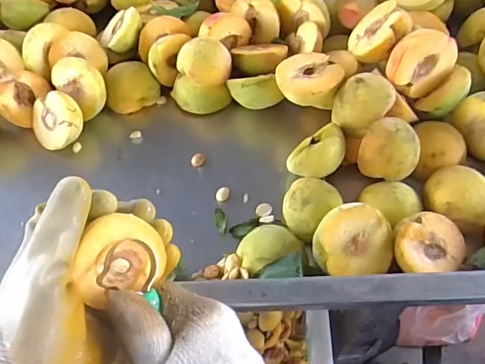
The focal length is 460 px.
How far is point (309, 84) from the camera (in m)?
0.447
